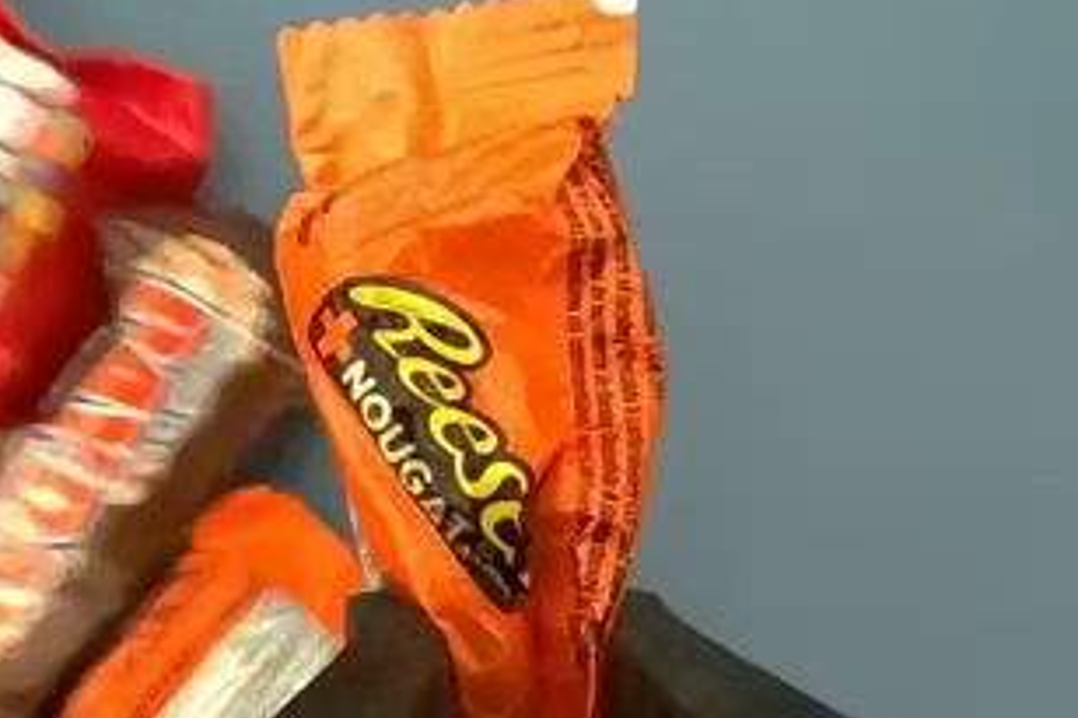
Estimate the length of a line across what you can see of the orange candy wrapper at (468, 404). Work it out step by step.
Physical size ~ 2.9 cm
Edges: (324, 415), (660, 390)
Apparent size = sqrt((660 - 324)**2 + (415 - 390)**2) = 337 px
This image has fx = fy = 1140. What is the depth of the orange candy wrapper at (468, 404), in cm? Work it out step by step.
Distance = focal length * physical size / apparent size = 1140 * 2.9 / 337 = 9.8 cm
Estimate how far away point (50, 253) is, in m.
0.151
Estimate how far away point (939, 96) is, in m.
0.158
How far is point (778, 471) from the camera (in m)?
0.151
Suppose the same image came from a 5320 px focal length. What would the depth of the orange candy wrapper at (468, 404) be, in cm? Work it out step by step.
Distance = focal length * physical size / apparent size = 5320 * 2.9 / 337 = 45.8 cm
